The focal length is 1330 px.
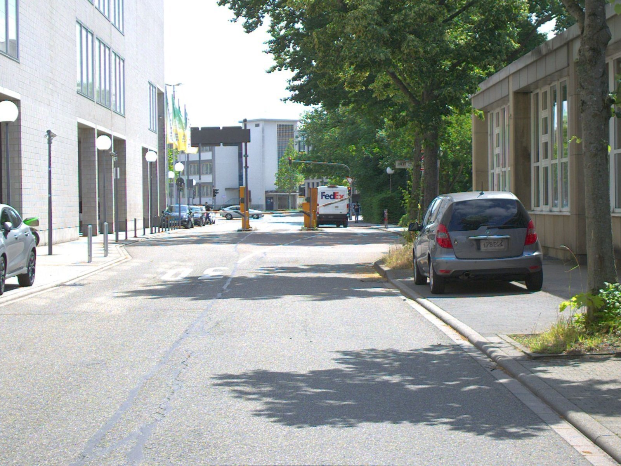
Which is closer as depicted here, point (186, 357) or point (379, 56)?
point (186, 357)

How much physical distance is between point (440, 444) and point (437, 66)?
18.3 metres

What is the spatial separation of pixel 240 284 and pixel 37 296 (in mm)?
3777

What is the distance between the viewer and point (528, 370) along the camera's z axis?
1162 centimetres

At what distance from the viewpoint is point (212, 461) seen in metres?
7.86

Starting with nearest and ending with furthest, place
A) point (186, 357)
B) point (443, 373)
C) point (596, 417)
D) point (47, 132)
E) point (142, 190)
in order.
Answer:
point (596, 417)
point (443, 373)
point (186, 357)
point (47, 132)
point (142, 190)

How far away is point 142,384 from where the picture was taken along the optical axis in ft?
36.2

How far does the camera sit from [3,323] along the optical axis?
16888mm

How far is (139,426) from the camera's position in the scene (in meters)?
8.96

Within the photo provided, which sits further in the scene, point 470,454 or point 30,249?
point 30,249

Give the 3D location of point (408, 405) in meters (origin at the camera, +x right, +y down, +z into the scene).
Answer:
(0.73, 1.28, 9.95)

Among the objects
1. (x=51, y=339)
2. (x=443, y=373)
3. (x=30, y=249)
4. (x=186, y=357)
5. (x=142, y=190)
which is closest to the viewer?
(x=443, y=373)

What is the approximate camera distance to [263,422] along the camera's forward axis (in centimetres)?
920

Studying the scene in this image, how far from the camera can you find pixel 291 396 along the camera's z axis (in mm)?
10331

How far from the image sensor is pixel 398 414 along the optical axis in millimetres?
9575

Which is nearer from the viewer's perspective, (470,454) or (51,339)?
(470,454)

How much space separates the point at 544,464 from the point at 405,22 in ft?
58.9

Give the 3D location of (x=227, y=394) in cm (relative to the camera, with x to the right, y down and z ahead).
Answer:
(-65, 126, 1046)

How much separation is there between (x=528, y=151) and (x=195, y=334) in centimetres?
2161

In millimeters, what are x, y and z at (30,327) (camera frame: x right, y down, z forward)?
(-3450, 1162, 16325)

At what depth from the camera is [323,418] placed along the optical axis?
372 inches

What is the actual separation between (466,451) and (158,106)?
72383 millimetres

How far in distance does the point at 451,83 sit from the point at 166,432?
19.3 metres
